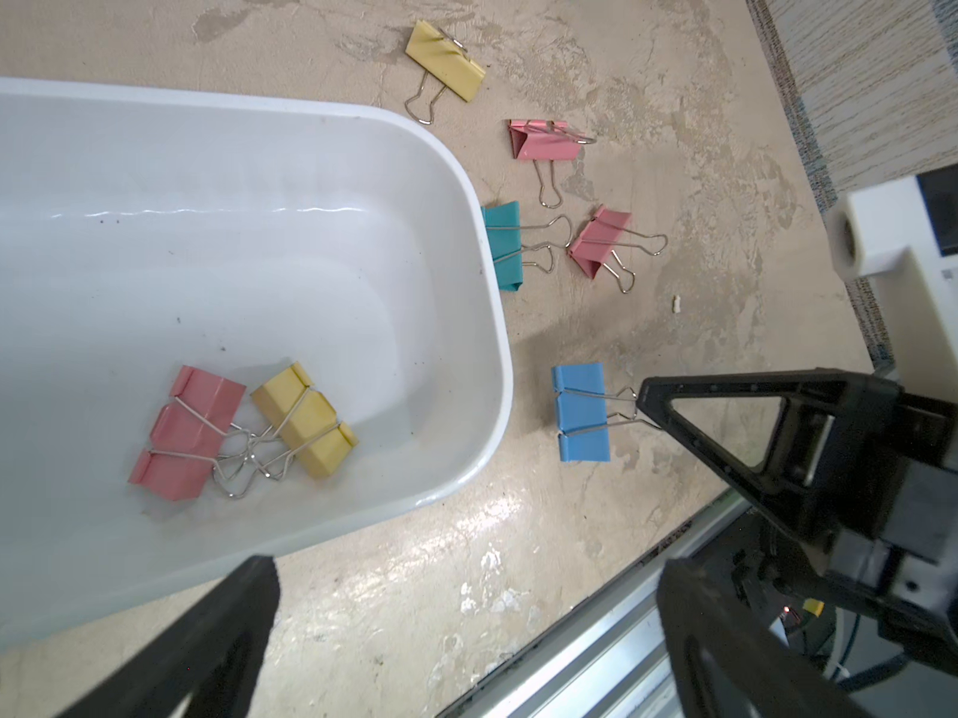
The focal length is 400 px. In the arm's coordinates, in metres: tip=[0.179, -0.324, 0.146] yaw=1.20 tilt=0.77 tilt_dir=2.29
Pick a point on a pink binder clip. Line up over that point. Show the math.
Pink binder clip: pixel (191, 429)
Spot straight below the gripper: (404, 521)
Gap right in the image ≈ -0.081 m
Gap up in the image ≈ 0.033 m
Image right, in the arm's axes = (cos(yaw), sin(yaw)) = (cos(1.20), sin(1.20)) = (0.362, 0.932)
Image up, in the arm's axes = (-sin(yaw), cos(yaw)) = (-0.932, 0.362)
Move = gap right × image right + gap up × image up = -0.081 × (0.362, 0.932) + 0.033 × (-0.932, 0.362) = (-0.060, -0.064) m
Target = tip + move = (0.179, -0.324) + (-0.060, -0.064) = (0.119, -0.388) m
Length of the move = √((-0.060)² + (-0.064)²) = 0.088 m
Lined up before moving (within 0.02 m)? 0.088 ≥ 0.02, so no
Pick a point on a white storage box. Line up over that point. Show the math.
White storage box: pixel (477, 260)
Spot straight below the gripper: (404, 521)
Gap right in the image ≈ 0.032 m
Gap up in the image ≈ 0.106 m
Image right, in the arm's axes = (cos(yaw), sin(yaw)) = (cos(1.20), sin(1.20)) = (0.362, 0.932)
Image up, in the arm's axes = (-sin(yaw), cos(yaw)) = (-0.932, 0.362)
Move = gap right × image right + gap up × image up = 0.032 × (0.362, 0.932) + 0.106 × (-0.932, 0.362) = (-0.087, 0.068) m
Target = tip + move = (0.179, -0.324) + (-0.087, 0.068) = (0.092, -0.256) m
Length of the move = √((-0.087)² + 0.068²) = 0.110 m
Lined up before moving (within 0.02 m)? 0.110 ≥ 0.02, so no
